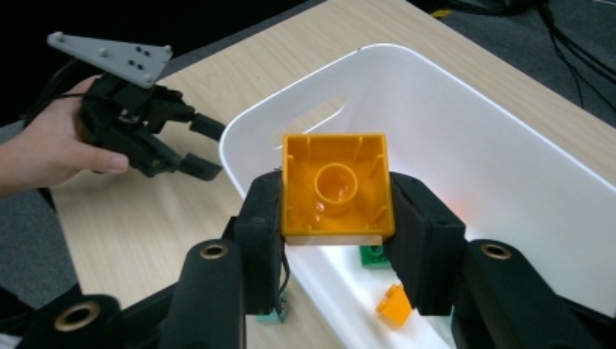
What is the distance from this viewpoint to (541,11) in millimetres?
1511

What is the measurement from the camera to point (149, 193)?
382mm

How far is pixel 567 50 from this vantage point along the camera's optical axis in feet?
4.62

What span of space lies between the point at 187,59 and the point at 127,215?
64.1 cm

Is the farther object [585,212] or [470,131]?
[470,131]

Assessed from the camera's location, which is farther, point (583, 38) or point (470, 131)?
point (583, 38)

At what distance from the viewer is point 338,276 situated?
1.041 ft

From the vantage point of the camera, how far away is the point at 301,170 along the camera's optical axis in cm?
11.2

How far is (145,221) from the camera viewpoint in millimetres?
363

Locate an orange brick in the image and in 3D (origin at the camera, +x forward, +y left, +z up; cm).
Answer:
(335,185), at (11.1, -0.9, -0.4)

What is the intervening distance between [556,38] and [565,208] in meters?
1.63

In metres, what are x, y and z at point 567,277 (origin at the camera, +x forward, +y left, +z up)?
(0.254, -0.201, -0.080)

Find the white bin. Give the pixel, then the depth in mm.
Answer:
(469,124), 260 mm

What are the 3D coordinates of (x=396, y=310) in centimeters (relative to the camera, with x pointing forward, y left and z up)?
(27.8, -7.6, -11.6)

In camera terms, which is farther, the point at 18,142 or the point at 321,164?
the point at 18,142

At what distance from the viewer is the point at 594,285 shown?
9.29 inches

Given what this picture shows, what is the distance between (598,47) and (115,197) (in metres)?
1.88

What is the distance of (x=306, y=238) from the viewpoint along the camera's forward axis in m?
0.09

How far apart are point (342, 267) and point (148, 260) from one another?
0.663 feet
